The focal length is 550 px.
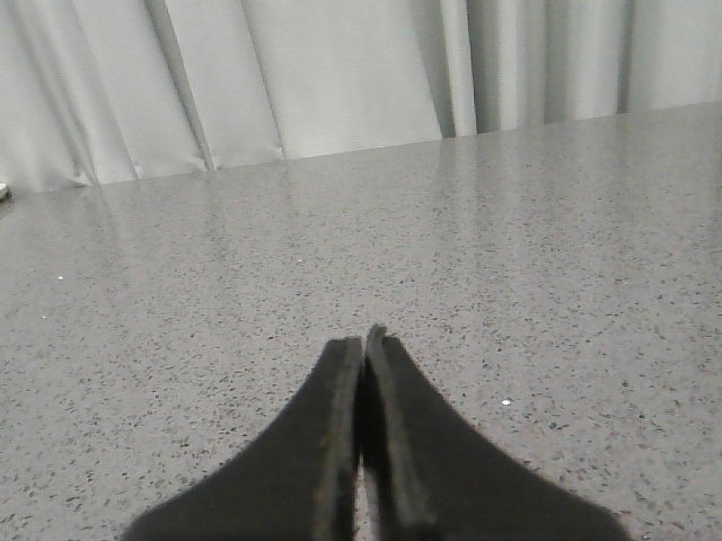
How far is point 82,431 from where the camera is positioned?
0.251 meters

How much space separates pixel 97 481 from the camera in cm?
22.0

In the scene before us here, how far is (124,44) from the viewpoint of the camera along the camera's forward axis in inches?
23.69

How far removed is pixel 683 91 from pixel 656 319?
1.717ft

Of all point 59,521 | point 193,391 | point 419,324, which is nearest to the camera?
point 59,521

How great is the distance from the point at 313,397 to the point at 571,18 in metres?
0.673

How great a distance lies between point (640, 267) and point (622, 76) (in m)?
0.452

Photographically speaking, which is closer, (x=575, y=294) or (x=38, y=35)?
(x=575, y=294)

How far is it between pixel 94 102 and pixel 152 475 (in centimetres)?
53.0

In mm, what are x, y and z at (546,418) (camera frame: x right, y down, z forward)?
(73, 68, 219)

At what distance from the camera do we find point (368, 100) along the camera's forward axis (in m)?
0.645

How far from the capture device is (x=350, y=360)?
0.106m

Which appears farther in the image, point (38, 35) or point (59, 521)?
point (38, 35)

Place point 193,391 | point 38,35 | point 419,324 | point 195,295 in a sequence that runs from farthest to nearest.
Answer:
1. point 38,35
2. point 195,295
3. point 419,324
4. point 193,391

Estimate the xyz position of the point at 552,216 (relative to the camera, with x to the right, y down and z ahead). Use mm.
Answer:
(139, -21, 407)

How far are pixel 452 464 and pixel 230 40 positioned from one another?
2.008 ft

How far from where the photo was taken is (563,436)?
0.209 metres

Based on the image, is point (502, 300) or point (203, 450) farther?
point (502, 300)

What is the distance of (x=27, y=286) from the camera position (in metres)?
0.415

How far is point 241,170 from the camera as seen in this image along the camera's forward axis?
0.657 metres

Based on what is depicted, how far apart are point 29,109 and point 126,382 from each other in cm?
49.0

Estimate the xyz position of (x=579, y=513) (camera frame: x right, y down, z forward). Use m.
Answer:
(0.024, 0.030, 0.061)

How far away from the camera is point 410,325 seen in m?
0.295
